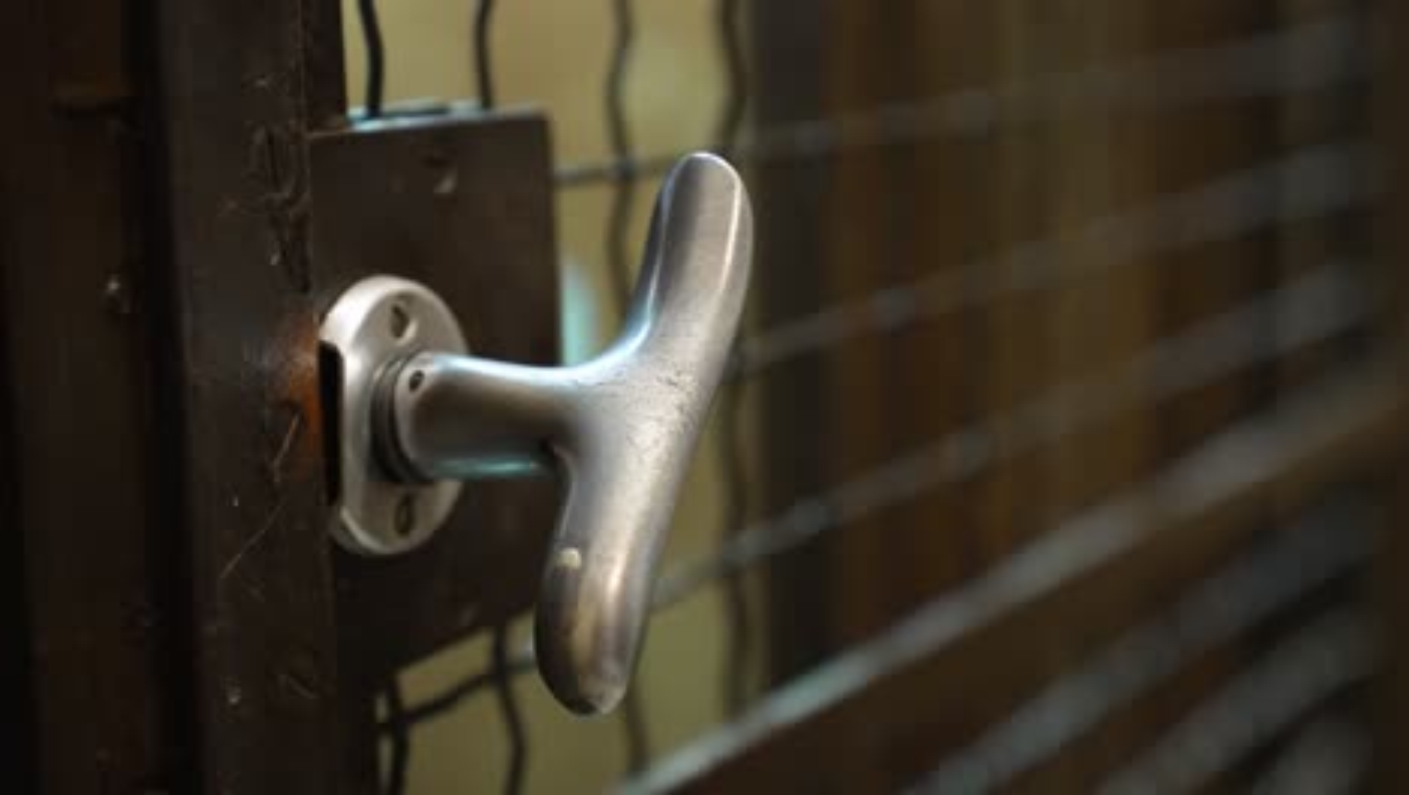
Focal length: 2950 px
The handle shaft or the metal backing plate at (356, 374): which one's larger?
[1] the handle shaft
[2] the metal backing plate
[1] the handle shaft

